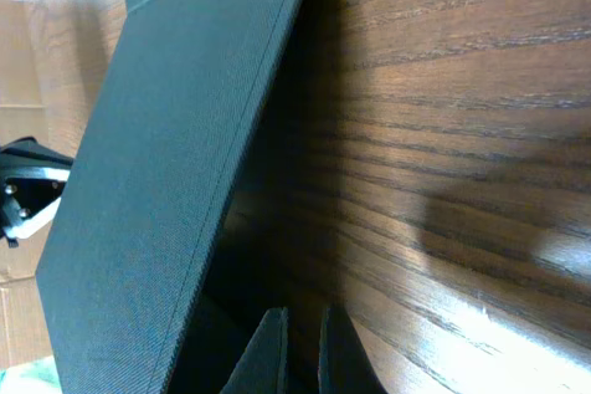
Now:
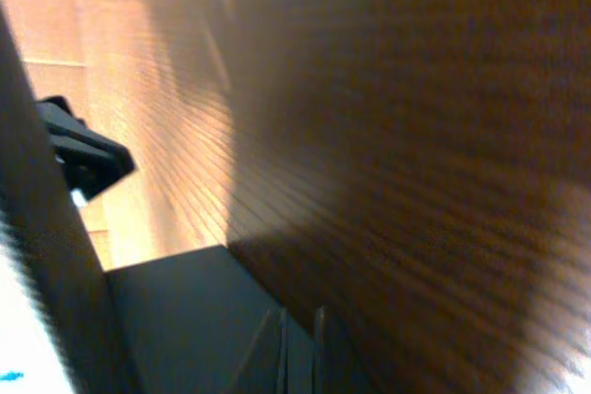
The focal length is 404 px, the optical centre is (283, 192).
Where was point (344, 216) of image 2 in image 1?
hidden
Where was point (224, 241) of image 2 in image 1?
hidden
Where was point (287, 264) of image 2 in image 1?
hidden
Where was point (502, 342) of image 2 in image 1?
[331, 228]
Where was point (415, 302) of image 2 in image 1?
[279, 222]
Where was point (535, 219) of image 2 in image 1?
[330, 111]
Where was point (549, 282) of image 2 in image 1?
[345, 160]
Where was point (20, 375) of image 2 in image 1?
out of view
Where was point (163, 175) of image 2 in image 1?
hidden
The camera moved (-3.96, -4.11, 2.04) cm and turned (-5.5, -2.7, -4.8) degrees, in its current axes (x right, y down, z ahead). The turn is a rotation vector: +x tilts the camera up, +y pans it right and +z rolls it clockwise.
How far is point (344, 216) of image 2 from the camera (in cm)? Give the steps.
Match in image 1: hidden, so can't triangulate
Estimated depth ≈ 16.4 cm
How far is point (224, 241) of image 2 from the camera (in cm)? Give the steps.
Match in image 1: hidden, so can't triangulate
Estimated depth ≈ 29.0 cm
